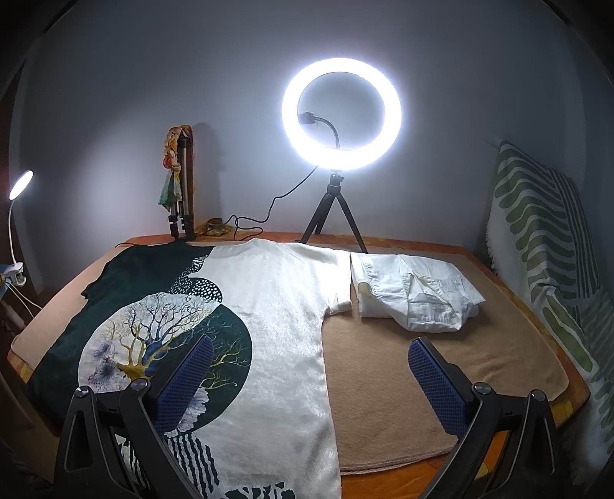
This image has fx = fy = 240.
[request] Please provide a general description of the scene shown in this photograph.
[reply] The photograph shows a table covered with cloths, on which several textile items are arranged in front of a plain wall. A bright light stands at the back, and a patterned fabric item rests at the right side. Two dark gripper fingers with blue textured pads are visible in the foreground.
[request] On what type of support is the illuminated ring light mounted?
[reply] A black tripod
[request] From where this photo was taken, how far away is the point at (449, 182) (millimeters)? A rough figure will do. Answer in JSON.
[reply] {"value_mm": 599}
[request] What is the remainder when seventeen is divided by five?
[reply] Two
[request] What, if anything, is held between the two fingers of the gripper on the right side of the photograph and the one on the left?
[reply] Nothing; the gripper is open
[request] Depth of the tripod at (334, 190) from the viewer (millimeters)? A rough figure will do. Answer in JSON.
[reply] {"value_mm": 536}
